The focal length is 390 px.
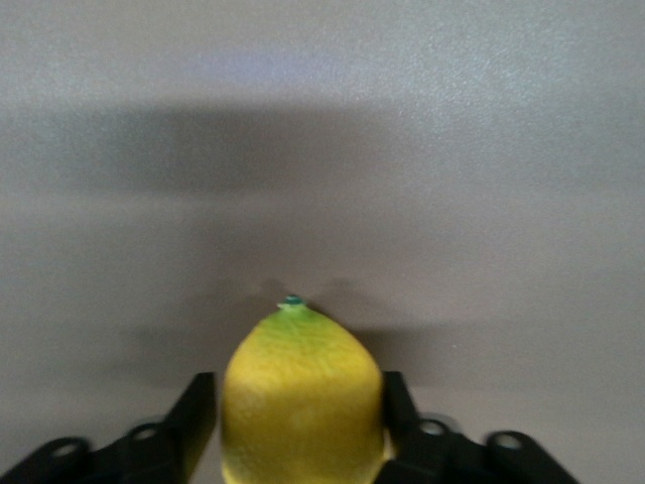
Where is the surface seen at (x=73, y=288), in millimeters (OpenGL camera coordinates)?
(-107, -19, -165)

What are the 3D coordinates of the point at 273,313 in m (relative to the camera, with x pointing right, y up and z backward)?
(-0.022, -0.029, -0.164)

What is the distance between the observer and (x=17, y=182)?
151 mm

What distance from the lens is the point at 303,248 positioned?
0.509 feet

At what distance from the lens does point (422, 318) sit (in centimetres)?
16.2

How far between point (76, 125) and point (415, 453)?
158mm

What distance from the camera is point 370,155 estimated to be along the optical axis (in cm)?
14.3

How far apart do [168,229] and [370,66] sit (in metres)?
0.098

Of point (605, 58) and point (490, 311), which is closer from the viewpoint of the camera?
point (605, 58)

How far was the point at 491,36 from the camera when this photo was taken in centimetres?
12.9

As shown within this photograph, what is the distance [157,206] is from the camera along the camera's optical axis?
15.2cm

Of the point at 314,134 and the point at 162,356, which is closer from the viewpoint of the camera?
the point at 314,134

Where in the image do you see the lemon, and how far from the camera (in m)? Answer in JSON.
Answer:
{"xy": [301, 387], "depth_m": 0.122}

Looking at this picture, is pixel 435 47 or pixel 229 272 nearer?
pixel 435 47

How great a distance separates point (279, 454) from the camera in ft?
0.383

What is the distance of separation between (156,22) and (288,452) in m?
0.147

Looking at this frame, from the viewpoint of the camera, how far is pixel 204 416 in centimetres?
13.8

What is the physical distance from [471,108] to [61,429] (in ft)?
0.762
